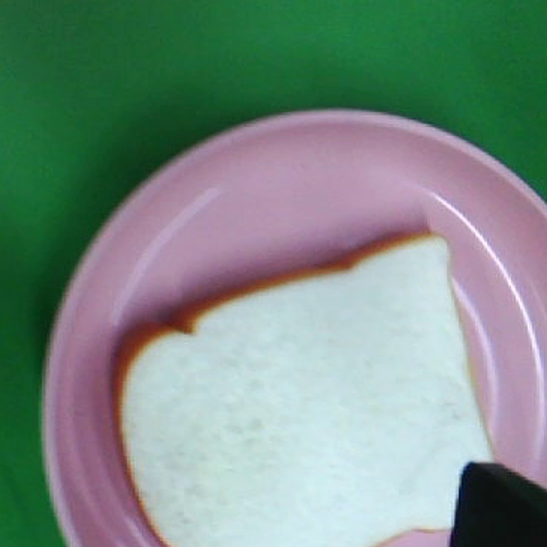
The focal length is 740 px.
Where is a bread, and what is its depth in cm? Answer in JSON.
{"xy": [299, 416], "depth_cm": 25.4}
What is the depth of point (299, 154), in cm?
25.7
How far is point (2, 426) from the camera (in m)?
0.27
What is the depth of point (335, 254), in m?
0.27
